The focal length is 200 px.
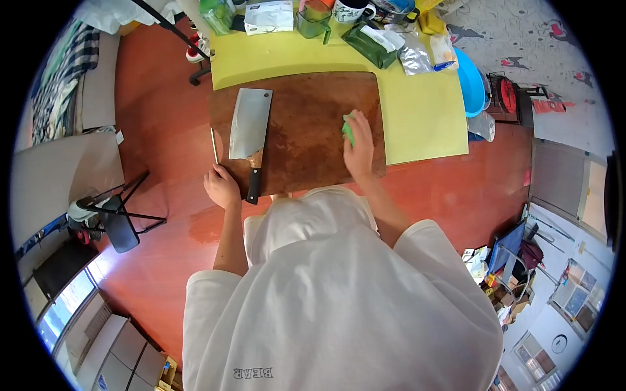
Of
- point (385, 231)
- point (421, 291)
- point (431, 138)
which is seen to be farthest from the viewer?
point (431, 138)

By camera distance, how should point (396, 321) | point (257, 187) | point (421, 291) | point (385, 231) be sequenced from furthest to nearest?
point (257, 187) > point (385, 231) > point (421, 291) > point (396, 321)

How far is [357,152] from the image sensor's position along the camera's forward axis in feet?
1.464

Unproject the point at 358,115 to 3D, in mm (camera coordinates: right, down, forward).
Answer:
(105, -210, 452)

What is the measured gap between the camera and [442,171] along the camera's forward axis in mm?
1431

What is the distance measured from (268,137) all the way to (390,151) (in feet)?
1.104

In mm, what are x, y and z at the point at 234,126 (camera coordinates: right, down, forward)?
(-197, -183, 440)

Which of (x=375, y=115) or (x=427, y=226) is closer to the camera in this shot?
(x=427, y=226)

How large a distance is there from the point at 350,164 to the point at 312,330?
0.367 meters

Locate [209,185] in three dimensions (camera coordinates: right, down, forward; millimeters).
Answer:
(-262, -38, 451)

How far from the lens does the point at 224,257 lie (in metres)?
0.358

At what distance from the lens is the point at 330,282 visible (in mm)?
247

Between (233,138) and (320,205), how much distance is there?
0.890 ft

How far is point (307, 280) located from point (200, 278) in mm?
205

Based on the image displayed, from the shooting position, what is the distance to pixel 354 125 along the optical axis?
17.43 inches

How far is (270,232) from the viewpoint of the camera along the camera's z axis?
0.436 m

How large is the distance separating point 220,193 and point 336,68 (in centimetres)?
43.3

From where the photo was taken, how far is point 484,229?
1.834 meters

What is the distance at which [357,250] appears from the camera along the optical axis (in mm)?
296

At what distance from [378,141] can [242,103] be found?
14.31 inches

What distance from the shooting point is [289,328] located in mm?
193

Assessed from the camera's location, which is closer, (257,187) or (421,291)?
(421,291)

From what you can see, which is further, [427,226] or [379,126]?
[379,126]
